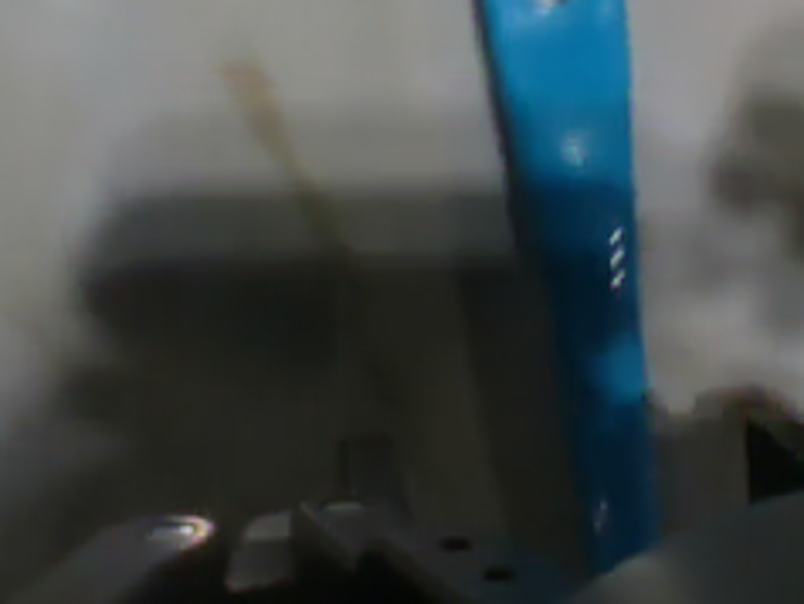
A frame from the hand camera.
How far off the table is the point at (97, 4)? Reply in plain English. Relative to the table, the height of the point at (97, 4) is 0 mm.
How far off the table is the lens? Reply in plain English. The lens's height over the table is 272 mm.
